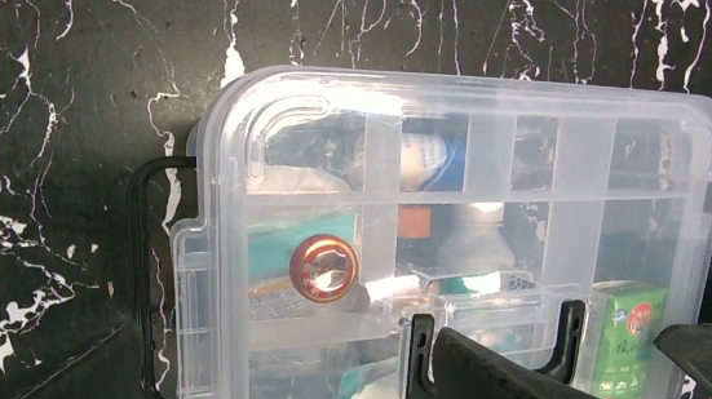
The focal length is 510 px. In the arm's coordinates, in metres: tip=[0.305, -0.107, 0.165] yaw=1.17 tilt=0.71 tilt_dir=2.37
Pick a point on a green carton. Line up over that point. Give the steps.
Green carton: pixel (627, 335)
Going straight down, the gripper lands at: (262, 309)
Offset right in the image ≈ 0.159 m
Offset up in the image ≈ -0.023 m
Image right, in the arm's axes = (cos(yaw), sin(yaw)) = (cos(1.17), sin(1.17)) = (0.390, 0.921)
Image up, in the arm's axes = (-sin(yaw), cos(yaw)) = (-0.921, 0.390)
Move = offset right · image right + offset up · image up = 0.159 · (0.390, 0.921) + (-0.023) · (-0.921, 0.390) = (0.083, 0.137) m
Goal = tip + move = (0.305, -0.107) + (0.083, 0.137) = (0.388, 0.030) m
Distance to move = √(0.083² + 0.137²) = 0.160 m
Lined up already (within 0.02 m)? 0.160 ≥ 0.02, so no
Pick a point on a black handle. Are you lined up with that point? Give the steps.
Black handle: pixel (420, 366)
Going straight down, the gripper lands at: (262, 309)
Offset right in the image ≈ 0.056 m
Offset up in the image ≈ -0.023 m
Image right, in the arm's axes = (cos(yaw), sin(yaw)) = (cos(1.17), sin(1.17)) = (0.390, 0.921)
Image up, in the arm's axes = (-sin(yaw), cos(yaw)) = (-0.921, 0.390)
Move = offset right · image right + offset up · image up = 0.056 · (0.390, 0.921) + (-0.023) · (-0.921, 0.390) = (0.043, 0.043) m
Goal = tip + move = (0.305, -0.107) + (0.043, 0.043) = (0.348, -0.064) m
Distance to move = √(0.043² + 0.043²) = 0.061 m
Lined up (within 0.02 m)? 0.061 ≥ 0.02, so no
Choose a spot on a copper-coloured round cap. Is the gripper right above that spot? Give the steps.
Copper-coloured round cap: pixel (323, 267)
Going straight down, the gripper lands at: (262, 309)
Offset right in the image ≈ 0.021 m
Offset up in the image ≈ 0.013 m
Image right, in the arm's axes = (cos(yaw), sin(yaw)) = (cos(1.17), sin(1.17)) = (0.390, 0.921)
Image up, in the arm's axes = (-sin(yaw), cos(yaw)) = (-0.921, 0.390)
Move = offset right · image right + offset up · image up = 0.021 · (0.390, 0.921) + 0.013 · (-0.921, 0.390) = (-0.004, 0.024) m
Goal = tip + move = (0.305, -0.107) + (-0.004, 0.024) = (0.301, -0.083) m
Distance to move = √((-0.004)² + 0.024²) = 0.024 m
Lined up (within 0.02 m)? 0.024 ≥ 0.02, so no
